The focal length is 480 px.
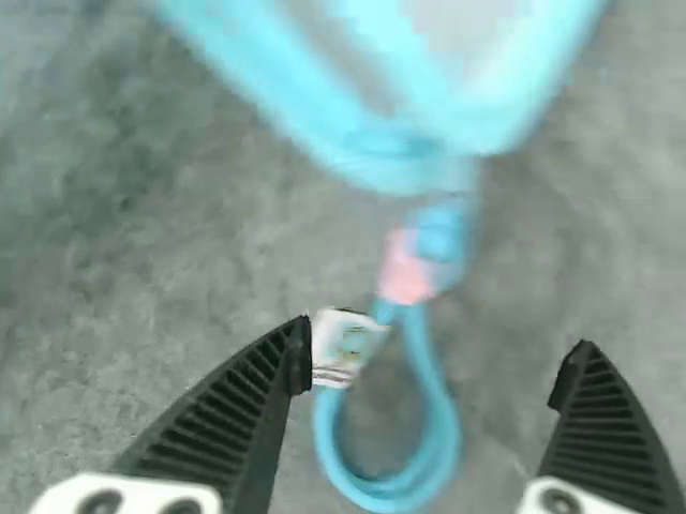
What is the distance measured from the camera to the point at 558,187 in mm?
182

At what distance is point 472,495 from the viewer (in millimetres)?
178

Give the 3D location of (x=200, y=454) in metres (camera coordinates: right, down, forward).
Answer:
(-0.026, 0.034, 0.083)

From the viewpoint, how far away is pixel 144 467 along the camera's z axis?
79 millimetres

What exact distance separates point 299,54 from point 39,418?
0.497ft

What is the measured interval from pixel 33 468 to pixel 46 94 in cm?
12.5

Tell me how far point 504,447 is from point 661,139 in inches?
5.20

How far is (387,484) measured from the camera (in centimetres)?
17.4

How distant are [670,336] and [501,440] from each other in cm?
7.8

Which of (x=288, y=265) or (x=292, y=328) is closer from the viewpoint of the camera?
(x=292, y=328)

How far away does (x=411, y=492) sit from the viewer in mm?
174

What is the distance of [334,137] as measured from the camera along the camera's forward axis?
6.67 inches

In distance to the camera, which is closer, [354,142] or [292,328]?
[292,328]

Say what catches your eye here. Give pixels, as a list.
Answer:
- zipper cord (327,434)

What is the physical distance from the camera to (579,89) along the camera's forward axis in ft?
0.599

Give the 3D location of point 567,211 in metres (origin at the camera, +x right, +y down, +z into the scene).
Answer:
(0.081, -0.017, 0.183)

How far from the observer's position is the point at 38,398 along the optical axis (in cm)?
16.2

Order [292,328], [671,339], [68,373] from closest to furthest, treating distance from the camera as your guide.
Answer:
[292,328] → [68,373] → [671,339]
